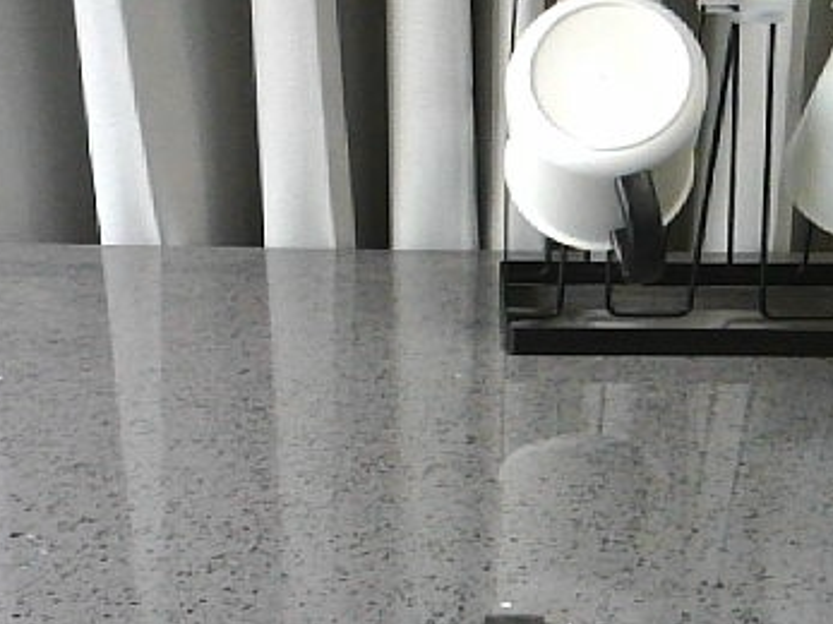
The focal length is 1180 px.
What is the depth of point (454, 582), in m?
0.37
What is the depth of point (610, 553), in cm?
38.6
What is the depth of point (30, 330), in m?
0.60
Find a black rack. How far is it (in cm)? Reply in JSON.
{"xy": [572, 301], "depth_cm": 65.3}
